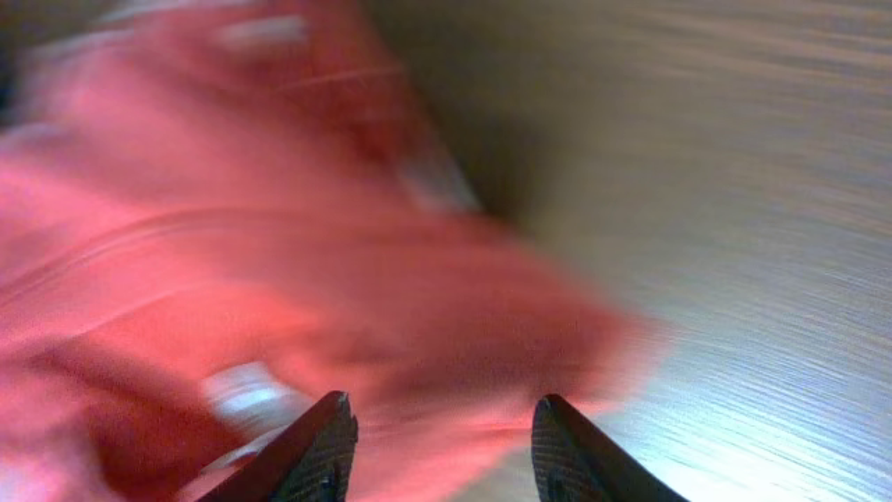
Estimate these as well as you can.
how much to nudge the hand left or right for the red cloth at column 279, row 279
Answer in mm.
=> 51 millimetres to the left
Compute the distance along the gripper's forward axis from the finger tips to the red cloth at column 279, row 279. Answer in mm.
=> 53 millimetres
